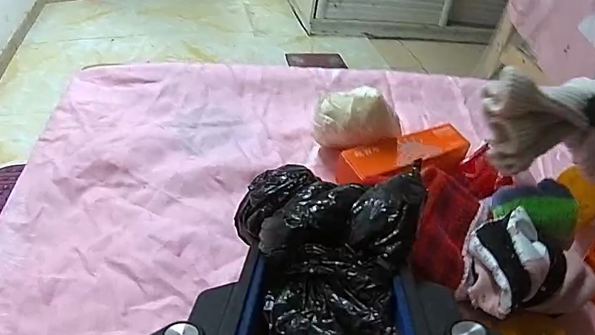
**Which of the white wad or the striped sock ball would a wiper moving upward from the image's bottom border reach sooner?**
the striped sock ball

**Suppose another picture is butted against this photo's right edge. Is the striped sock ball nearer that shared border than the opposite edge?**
yes

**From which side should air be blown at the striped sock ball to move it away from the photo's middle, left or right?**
left

